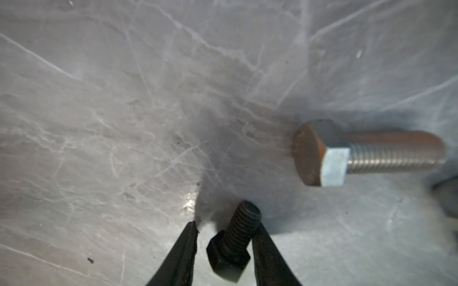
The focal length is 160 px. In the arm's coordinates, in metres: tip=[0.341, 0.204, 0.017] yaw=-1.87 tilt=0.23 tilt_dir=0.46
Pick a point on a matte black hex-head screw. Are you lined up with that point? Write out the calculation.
Matte black hex-head screw: pixel (228, 254)
Where the gripper would land: (222, 230)
Offset right in the image: about 0.005 m
Offset up in the image: about -0.005 m
Image right, in the arm's axes = (cos(yaw), sin(yaw)) = (cos(-1.87), sin(-1.87)) = (-0.295, -0.956)
Image up, in the arm's axes = (-sin(yaw), cos(yaw)) = (0.956, -0.295)
Move = offset right * image right + offset up * image up = 0.005 * (-0.295, -0.956) + (-0.005) * (0.956, -0.295) = (-0.006, -0.003) m
New position = tip + move = (0.341, 0.204) + (-0.006, -0.003) = (0.335, 0.201) m
Length of the move = sqrt((-0.006)^2 + (-0.003)^2) = 0.007 m
Lined up (within 0.02 m)? 0.007 < 0.02, so yes
